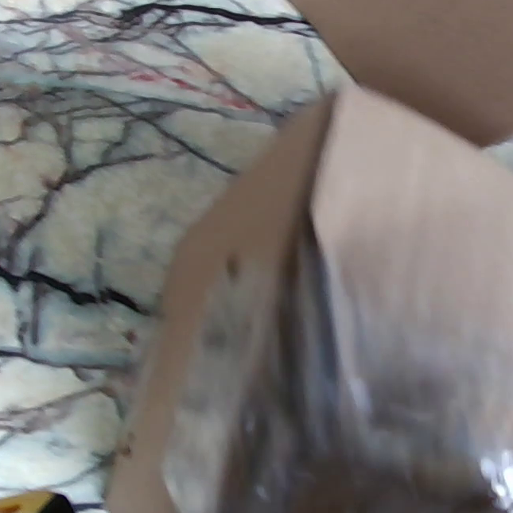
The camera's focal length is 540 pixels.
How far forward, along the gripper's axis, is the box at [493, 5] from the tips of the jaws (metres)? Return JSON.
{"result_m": 0.162}
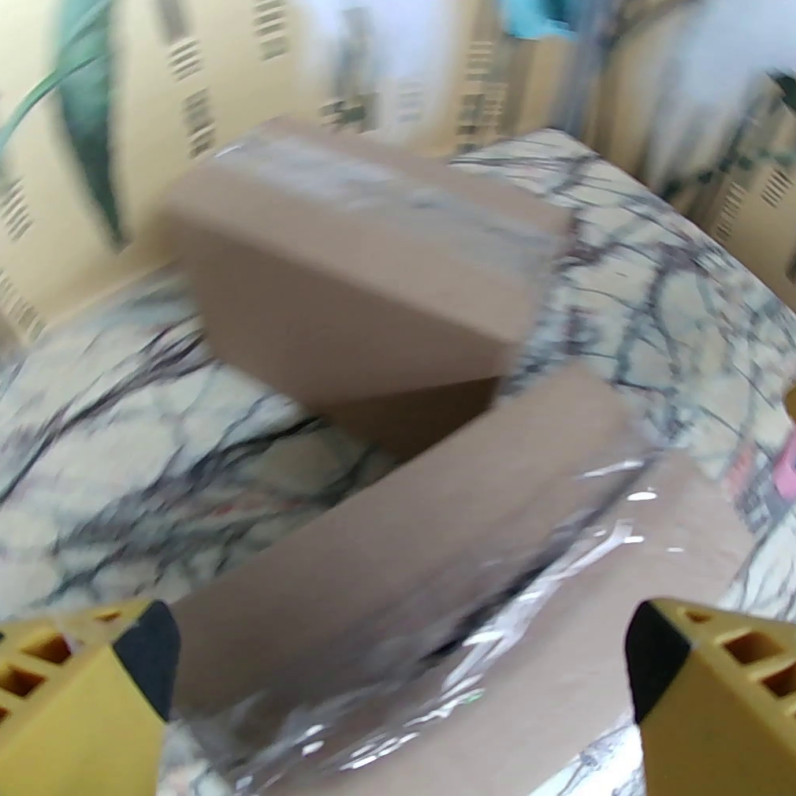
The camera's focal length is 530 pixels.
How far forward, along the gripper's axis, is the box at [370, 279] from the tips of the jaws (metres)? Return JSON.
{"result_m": 0.195}
